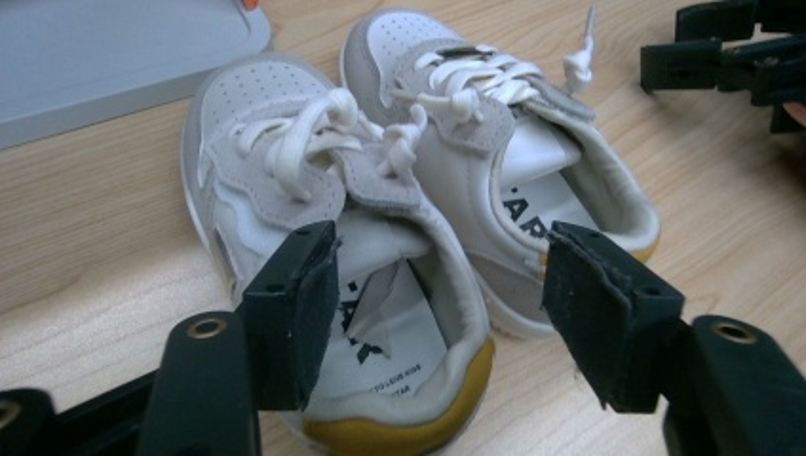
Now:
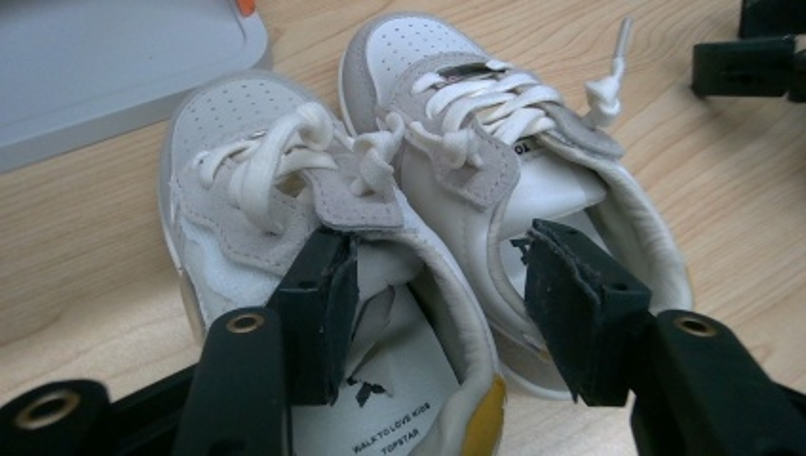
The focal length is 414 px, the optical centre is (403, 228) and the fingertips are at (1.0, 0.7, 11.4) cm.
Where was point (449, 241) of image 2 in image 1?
[455, 193]
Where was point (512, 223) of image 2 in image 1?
[508, 176]
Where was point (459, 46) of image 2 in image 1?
[449, 35]
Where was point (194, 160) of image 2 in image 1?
[230, 131]
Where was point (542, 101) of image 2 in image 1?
[527, 74]
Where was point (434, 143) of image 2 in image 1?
[441, 105]
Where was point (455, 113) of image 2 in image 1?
[456, 80]
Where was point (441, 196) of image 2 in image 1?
[447, 151]
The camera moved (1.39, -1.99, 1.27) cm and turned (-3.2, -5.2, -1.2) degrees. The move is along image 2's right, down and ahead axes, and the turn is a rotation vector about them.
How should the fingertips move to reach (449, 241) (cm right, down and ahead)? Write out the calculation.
In image 1: (455, 193)
Lens distortion: small
Corrected for the turn = (455, 193) rotated by (3.2, 5.2, 1.2) degrees = (495, 170)
Shift in y = 170 - 241 = -71 px
Pixels from centre = 170 - 228 = -58 px
Depth = (focal length * move down - pixels from centre * move ahead) / shift = (414 * (-1.99) - (-58) * 1.27) / (-71) = (-823.86 - (-73.66)) / (-71) = -750.2 / (-71) = 10.6 cm
Right of the camera = (x - centre x) * depth / focal length = (449 - 403) * 10.6 / 414 = 1.2 cm
Down from the camera = (y - centre y) * depth / focal length = (241 - 228) * 10.6 / 414 = 0.3 cm
From the fingertips = (right, down, depth) - fingertips = (1.2, 0.3, 10.6) - (1.0, 0.7, 11.4) = (0.2, -0.4, -0.8) cm
Between the fingers? yes
